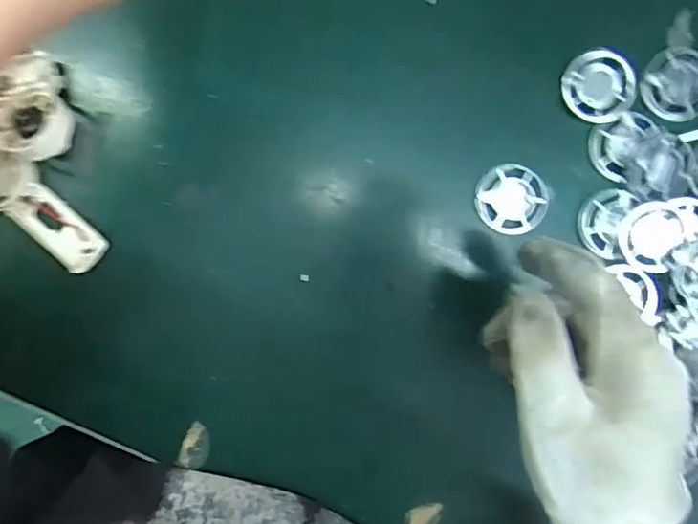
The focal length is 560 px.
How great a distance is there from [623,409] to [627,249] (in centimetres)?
13.0

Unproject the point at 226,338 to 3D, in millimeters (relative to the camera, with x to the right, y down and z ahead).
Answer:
(-87, 54, 398)

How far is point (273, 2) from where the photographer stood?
1.193 feet

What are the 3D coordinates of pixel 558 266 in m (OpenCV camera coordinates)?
(0.094, 0.002, 0.253)

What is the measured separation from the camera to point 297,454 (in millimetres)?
376

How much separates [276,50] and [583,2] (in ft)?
0.625

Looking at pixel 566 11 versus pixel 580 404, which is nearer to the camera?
pixel 580 404

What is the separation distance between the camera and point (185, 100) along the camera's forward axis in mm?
377

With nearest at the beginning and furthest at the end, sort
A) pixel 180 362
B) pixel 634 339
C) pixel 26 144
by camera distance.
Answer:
1. pixel 634 339
2. pixel 26 144
3. pixel 180 362

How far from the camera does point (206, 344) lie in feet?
1.293

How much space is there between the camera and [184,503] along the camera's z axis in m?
0.328

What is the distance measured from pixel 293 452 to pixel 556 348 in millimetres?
207

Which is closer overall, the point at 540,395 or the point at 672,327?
the point at 540,395

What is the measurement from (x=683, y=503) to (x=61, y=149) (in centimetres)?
36.0

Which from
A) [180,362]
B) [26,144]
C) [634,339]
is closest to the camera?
[634,339]

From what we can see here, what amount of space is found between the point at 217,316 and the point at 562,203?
0.241 meters

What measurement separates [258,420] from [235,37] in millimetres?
256

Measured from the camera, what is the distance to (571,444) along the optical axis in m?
0.231

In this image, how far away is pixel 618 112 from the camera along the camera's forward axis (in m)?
0.332

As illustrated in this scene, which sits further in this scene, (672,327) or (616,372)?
(672,327)

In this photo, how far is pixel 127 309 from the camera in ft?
1.267

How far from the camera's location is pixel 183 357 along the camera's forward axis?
38.9 cm

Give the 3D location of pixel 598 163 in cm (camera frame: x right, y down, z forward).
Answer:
(14.6, -5.8, 33.0)
